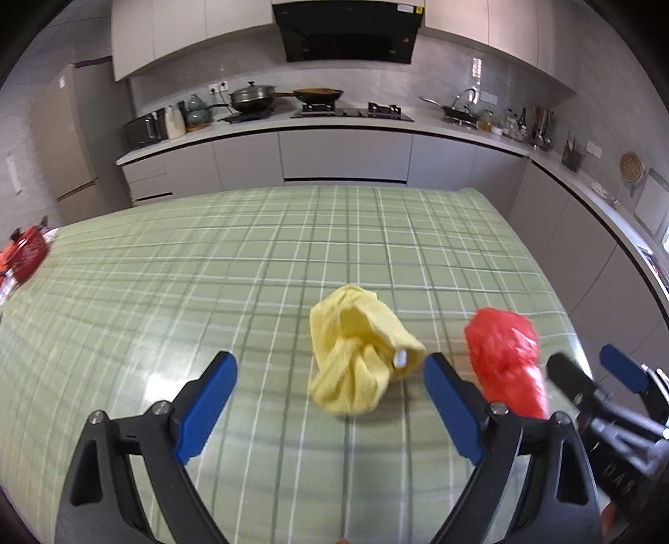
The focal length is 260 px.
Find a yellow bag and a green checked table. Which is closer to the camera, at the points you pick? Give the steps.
Yellow bag: pixel (359, 351), depth ≈ 15.8 cm
Green checked table: pixel (250, 268), depth ≈ 28.3 cm
Depths: 15.8 < 28.3
Closer: yellow bag
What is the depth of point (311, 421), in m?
0.167
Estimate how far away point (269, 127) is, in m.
1.246
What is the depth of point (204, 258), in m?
0.298
